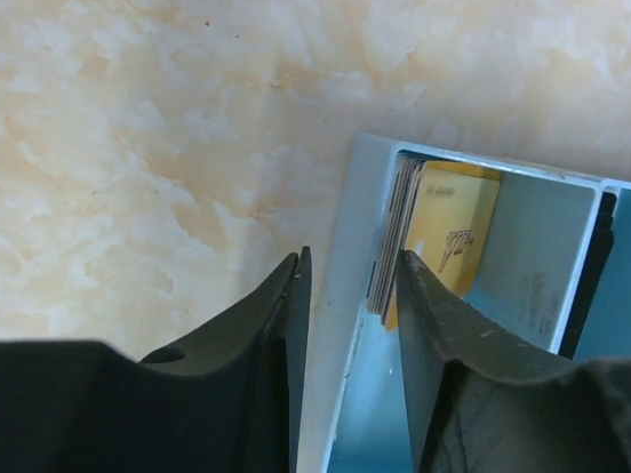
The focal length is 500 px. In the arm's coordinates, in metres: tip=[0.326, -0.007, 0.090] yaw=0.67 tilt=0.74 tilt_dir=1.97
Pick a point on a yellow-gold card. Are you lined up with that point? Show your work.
Yellow-gold card: at (456, 192)
Where the gripper would land if it went straight down: (313, 216)
Offset right in the picture ≈ 0.047 m
Offset up in the picture ≈ 0.015 m
Picture right, in the arm's axes = (cos(yaw), sin(yaw)) = (cos(0.67), sin(0.67)) = (0.784, 0.621)
Picture up, in the arm's axes = (-sin(yaw), cos(yaw)) = (-0.621, 0.784)
Move = offset right * picture right + offset up * picture up = 0.047 * (0.784, 0.621) + 0.015 * (-0.621, 0.784) = (0.028, 0.041) m
Target = tip + move = (0.326, -0.007) + (0.028, 0.041) = (0.354, 0.034) m
Distance to move = sqrt(0.028^2 + 0.041^2) = 0.050 m
Lined up (within 0.02 m)? 0.050 >= 0.02, so no
